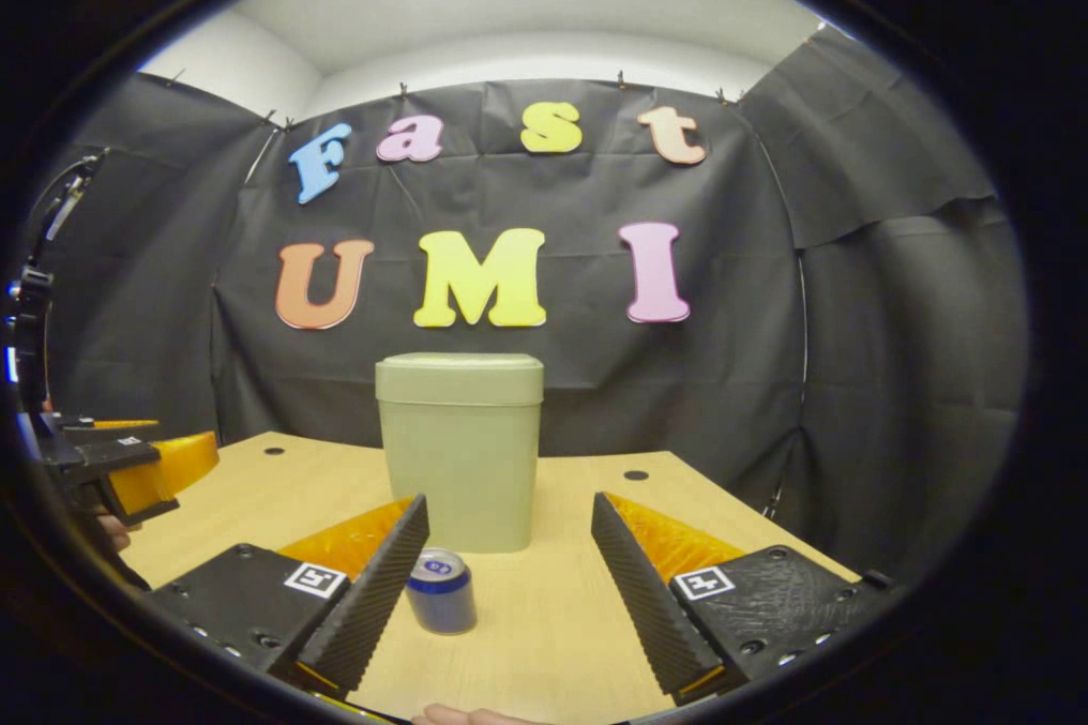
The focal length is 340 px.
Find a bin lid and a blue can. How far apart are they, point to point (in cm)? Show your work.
Bin lid: pixel (420, 378), depth ≈ 37.1 cm
Blue can: pixel (439, 589), depth ≈ 22.7 cm
Offset across the image ≈ 21.1 cm
Depth offset = 37.1 - 22.7 = 14.4 cm
Straight-line distance = sqrt(offset across the image^2 + depth offset^2) = sqrt(21.1^2 + 14.4^2) = 25.5 cm
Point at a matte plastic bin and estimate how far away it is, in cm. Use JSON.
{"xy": [457, 399], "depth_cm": 37.5}
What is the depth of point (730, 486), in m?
0.770
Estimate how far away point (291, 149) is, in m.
0.869
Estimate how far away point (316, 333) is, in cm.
85.2
